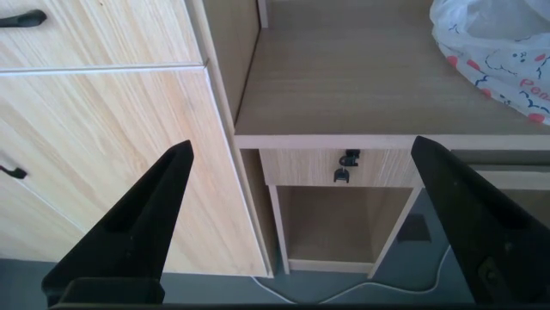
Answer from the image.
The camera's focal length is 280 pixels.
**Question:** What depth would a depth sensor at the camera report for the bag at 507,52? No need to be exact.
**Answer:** Around 15 inches.

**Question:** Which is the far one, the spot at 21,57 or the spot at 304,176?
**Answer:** The spot at 304,176.

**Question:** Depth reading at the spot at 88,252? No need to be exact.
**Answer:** Around 3 inches.

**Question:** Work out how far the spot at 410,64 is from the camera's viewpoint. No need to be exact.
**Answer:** Around 19 inches.

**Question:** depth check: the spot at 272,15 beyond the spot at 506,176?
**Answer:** Yes.

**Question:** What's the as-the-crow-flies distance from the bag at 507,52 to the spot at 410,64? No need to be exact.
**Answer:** Around 5 inches.

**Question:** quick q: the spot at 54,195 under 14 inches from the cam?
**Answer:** No.

